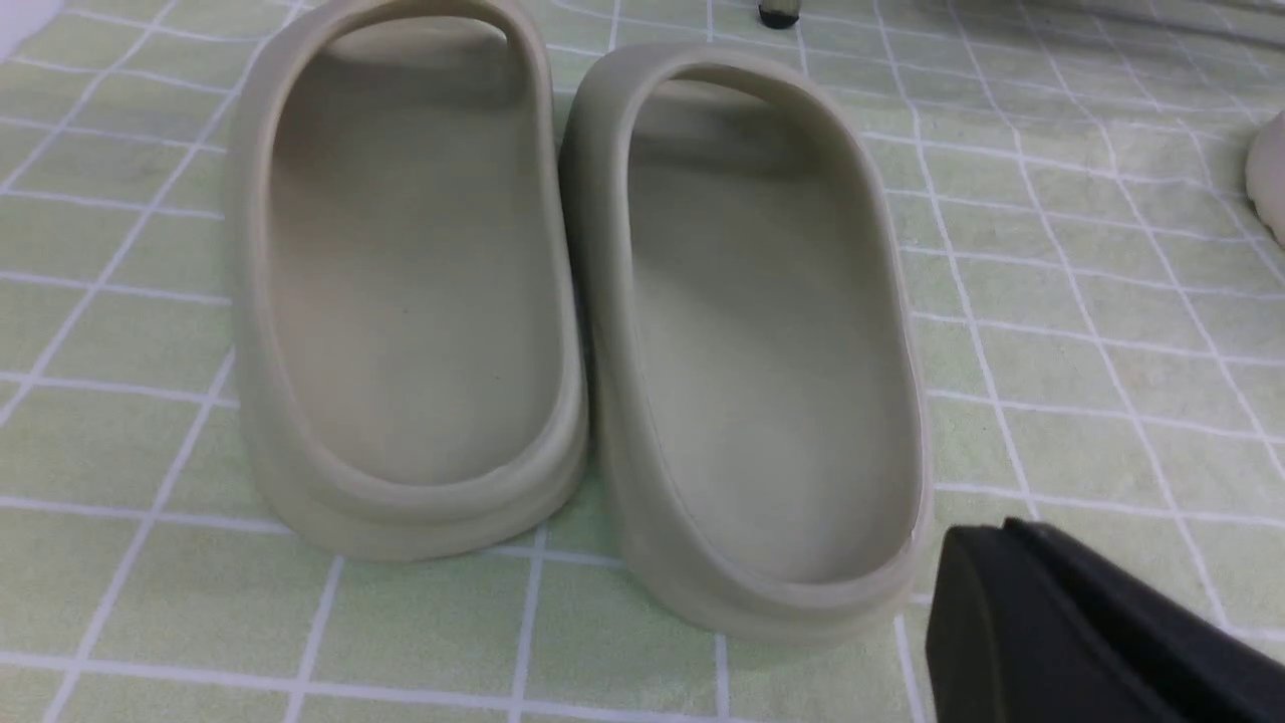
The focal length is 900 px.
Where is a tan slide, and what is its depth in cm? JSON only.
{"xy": [763, 342], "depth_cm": 27.9}
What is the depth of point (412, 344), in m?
0.255
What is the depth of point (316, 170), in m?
0.282
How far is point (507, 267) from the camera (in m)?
0.271
